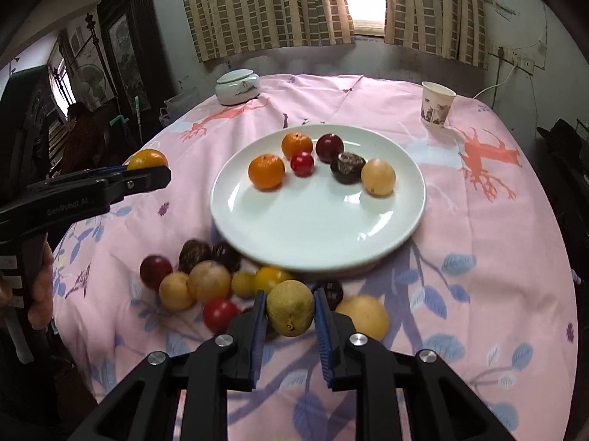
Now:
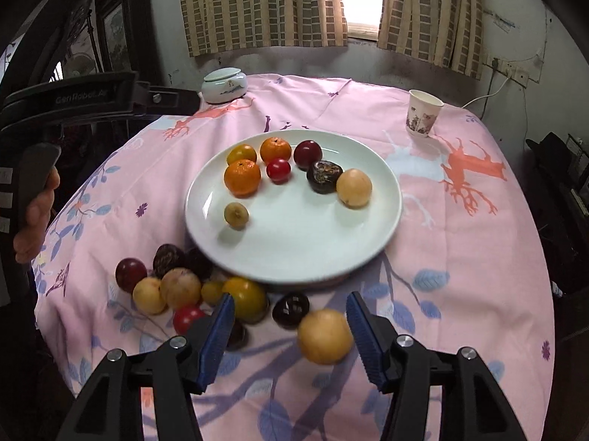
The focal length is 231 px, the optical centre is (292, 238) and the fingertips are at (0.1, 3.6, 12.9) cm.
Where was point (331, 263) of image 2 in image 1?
[362, 250]
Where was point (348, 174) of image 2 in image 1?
[371, 164]
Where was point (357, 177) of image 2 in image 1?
[381, 167]
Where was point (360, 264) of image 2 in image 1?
[390, 250]
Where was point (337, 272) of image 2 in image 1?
[368, 258]
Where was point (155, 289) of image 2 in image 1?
[182, 284]
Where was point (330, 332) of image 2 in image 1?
[366, 319]
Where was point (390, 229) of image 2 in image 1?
[416, 216]
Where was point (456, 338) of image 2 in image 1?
[486, 321]
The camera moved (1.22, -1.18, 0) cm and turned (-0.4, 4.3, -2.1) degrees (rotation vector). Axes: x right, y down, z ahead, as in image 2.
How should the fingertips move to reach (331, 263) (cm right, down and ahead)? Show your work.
Same point in image 1: (362, 250)
Lens distortion: small
Without the rotation = (362, 250) rotated by (0.4, -4.3, 2.1) degrees = (343, 250)
Disparity in y = 250 - 263 = -13 px
Pixels from centre = 250 - 238 = 12 px
Depth = (focal length · move down - pixels from centre · move ahead) / disparity = (231 · (-1.18) - 12 · 0) / (-13) = (-272.58 - 0) / (-13) = -272.58 / (-13) = 21.0 cm
Right of the camera = (x - centre x) · depth / focal length = (331 - 292) · 21.0 / 231 = 3.5 cm
Down from the camera = (y - centre y) · depth / focal length = (263 - 238) · 21.0 / 231 = 2.3 cm
Offset = (right, down, depth) - fingertips = (3.5, 2.3, 21.0) - (0.1, 3.6, 12.9) = (3.4, -1.3, 8.1) cm
Is that point where the fingertips would close? no
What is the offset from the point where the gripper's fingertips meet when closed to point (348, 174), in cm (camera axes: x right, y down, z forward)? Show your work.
Same point in image 1: (371, 164)
Lens distortion: small
Without the rotation = (371, 164) rotated by (0.4, -4.3, 2.1) degrees = (355, 166)
Disparity in y = 166 - 174 = -8 px, too small to triangulate
Estimated depth ≈ 25.3 cm
Right of the camera ≈ 6.4 cm
Down from the camera ≈ -7.3 cm
Offset = (right, down, depth) - fingertips = (6.4, -7.3, 25.3) - (0.1, 3.6, 12.9) = (6.3, -10.9, 12.4) cm
Is that point where the fingertips would close? no
